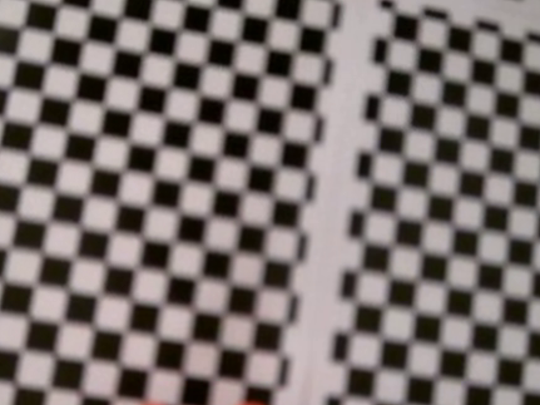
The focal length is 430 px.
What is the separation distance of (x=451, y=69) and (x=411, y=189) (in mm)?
29

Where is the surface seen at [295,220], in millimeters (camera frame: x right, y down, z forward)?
(5, 4, 94)

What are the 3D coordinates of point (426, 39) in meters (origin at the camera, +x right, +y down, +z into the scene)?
(0.035, -0.036, 0.103)

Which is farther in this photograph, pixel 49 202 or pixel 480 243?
pixel 480 243

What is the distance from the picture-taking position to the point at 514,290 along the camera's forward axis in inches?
4.11

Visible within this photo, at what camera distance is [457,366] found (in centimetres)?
10.0

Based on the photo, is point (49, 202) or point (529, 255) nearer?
point (49, 202)

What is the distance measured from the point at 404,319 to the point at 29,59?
0.096m

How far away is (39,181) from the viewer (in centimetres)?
8.3

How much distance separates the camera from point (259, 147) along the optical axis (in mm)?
93

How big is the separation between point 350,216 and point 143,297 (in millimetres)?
47

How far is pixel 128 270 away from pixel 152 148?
0.026 metres

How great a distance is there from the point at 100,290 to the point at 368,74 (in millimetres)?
74

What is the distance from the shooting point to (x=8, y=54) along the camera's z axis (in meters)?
0.083

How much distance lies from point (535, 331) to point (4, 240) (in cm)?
11.6

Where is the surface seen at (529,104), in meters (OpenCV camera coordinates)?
(0.059, -0.022, 0.108)

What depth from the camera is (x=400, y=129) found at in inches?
3.96

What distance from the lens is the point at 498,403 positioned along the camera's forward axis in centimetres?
10.2

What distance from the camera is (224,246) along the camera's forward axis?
0.091 meters

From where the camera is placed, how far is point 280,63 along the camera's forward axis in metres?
0.095
